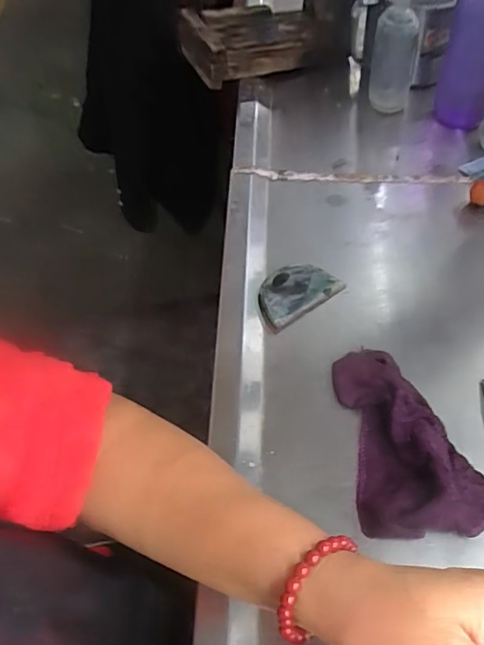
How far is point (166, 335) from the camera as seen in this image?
1.283 m

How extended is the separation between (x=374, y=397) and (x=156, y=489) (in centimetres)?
21.4

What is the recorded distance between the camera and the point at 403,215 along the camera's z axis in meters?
0.601

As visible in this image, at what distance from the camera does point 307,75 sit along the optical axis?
80.2 centimetres

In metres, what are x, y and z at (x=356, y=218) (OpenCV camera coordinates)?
(0.137, -0.110, 0.606)

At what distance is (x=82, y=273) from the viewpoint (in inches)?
72.31

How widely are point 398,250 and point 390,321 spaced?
0.108 metres

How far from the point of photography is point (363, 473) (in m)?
0.371

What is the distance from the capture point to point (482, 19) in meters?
0.667

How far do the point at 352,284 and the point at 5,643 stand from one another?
0.436 m

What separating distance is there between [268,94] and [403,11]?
193 mm

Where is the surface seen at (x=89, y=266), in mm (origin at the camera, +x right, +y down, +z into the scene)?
(-479, -143, 1827)

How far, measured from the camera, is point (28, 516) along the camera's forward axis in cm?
26.6

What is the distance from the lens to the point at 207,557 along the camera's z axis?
0.799 feet

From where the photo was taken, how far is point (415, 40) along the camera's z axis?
68.1cm

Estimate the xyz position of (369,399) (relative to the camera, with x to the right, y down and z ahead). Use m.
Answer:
(0.111, 0.068, 0.411)

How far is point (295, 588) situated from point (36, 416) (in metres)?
0.161

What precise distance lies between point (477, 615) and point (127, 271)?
1.721 m
